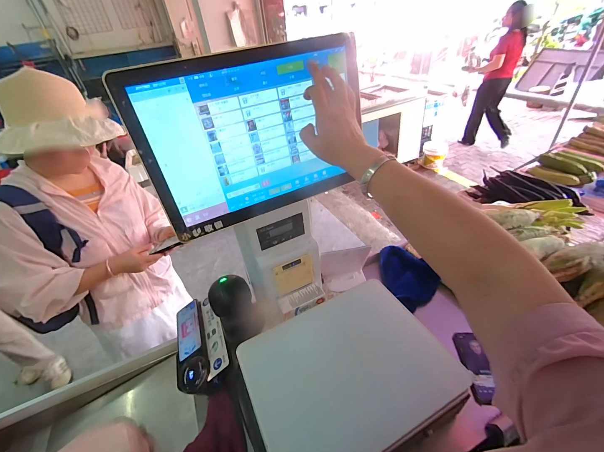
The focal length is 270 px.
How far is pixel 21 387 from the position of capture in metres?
1.599

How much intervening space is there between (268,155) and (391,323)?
40.8 centimetres

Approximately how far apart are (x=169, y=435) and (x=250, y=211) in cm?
56.9

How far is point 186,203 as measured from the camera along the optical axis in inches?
16.76

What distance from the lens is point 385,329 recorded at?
1.816 ft

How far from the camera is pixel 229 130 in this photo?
411 millimetres

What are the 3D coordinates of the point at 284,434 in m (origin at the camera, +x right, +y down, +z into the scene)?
(-0.028, 0.321, 0.417)

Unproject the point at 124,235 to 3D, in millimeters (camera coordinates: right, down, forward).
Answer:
(-585, 30, 885)

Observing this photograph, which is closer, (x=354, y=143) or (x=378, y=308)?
(x=354, y=143)

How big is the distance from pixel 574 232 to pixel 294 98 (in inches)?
51.34

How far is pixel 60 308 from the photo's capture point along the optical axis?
0.767 metres

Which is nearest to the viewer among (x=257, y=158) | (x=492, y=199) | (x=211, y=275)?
(x=257, y=158)

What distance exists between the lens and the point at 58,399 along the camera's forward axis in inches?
26.44

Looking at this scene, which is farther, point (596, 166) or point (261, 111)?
point (596, 166)

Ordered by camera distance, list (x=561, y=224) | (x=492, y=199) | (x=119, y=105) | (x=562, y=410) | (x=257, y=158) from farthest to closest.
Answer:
(x=492, y=199) → (x=561, y=224) → (x=257, y=158) → (x=119, y=105) → (x=562, y=410)

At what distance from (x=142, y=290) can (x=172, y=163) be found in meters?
0.725

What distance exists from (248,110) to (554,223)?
115.8cm

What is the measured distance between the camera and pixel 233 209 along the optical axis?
0.459m

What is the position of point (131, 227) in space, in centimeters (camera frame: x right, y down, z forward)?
(-57.8, 0.3, 91.1)

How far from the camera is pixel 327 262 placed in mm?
687

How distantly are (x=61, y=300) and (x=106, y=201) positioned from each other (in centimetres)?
31.1

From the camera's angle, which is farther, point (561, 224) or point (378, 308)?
point (561, 224)

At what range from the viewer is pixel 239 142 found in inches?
16.69
